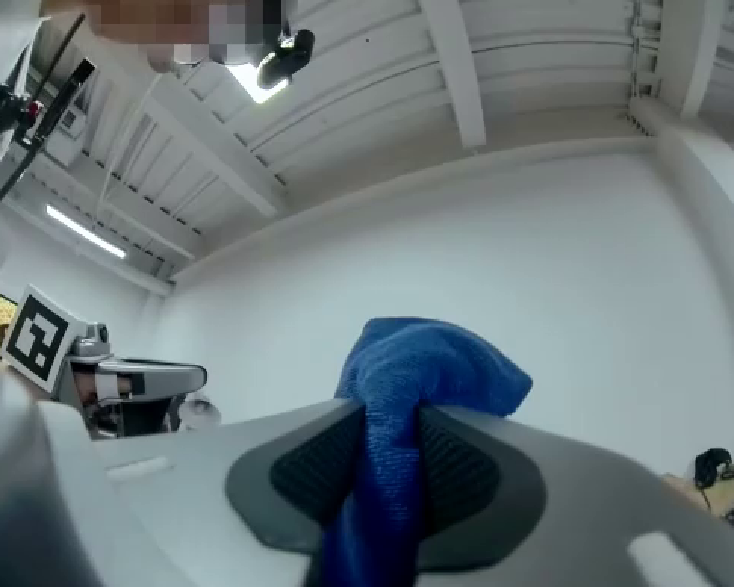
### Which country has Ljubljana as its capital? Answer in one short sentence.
Ljubljana is the capital of Slovenia.

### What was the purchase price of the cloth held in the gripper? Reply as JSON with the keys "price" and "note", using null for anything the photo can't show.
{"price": null, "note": "The photo can't show what the cloth cost."}

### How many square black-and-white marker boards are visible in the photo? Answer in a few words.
Just one

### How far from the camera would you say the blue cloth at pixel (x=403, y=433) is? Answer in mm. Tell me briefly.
Roughly 94 mm from the viewpoint.

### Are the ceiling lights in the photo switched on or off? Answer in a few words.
Switched on

